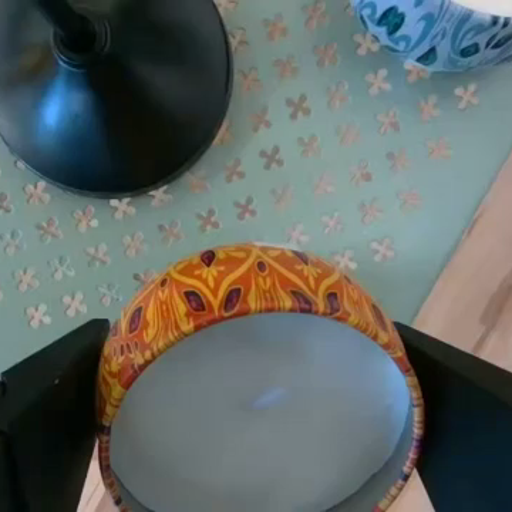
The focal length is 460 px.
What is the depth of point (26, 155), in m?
0.125
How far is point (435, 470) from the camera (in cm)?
8.4
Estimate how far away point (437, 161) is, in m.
0.131
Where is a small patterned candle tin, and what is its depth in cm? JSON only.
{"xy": [262, 413], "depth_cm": 8.6}
